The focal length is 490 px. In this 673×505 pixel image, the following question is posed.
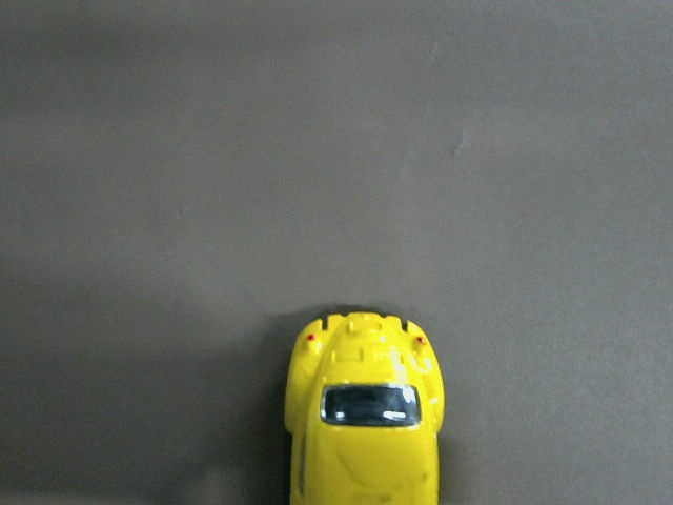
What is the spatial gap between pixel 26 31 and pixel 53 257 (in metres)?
0.073

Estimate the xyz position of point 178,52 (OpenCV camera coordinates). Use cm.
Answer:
(-5.2, -6.5, 15.8)

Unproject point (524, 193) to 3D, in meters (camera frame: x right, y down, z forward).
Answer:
(0.062, -0.019, 0.163)

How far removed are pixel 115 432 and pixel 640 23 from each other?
222 mm

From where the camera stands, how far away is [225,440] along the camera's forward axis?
6.24 inches

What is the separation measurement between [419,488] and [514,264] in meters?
0.079

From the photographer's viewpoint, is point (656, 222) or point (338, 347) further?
point (656, 222)

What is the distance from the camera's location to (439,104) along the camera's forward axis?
0.529 ft

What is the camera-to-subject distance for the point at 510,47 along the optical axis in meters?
0.162

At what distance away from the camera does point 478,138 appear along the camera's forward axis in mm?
162

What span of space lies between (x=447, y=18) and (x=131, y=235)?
0.126m

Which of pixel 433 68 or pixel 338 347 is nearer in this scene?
pixel 338 347

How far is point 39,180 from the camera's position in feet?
0.512

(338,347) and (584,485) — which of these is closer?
(338,347)

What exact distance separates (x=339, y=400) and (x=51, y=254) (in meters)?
0.104

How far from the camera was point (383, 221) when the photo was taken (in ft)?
0.527

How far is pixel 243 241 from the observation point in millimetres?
159

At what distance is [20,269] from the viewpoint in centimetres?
15.6

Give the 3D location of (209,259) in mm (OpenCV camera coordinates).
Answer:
(-42, 3, 158)

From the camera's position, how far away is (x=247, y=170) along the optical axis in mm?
159

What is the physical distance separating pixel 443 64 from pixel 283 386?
119 mm
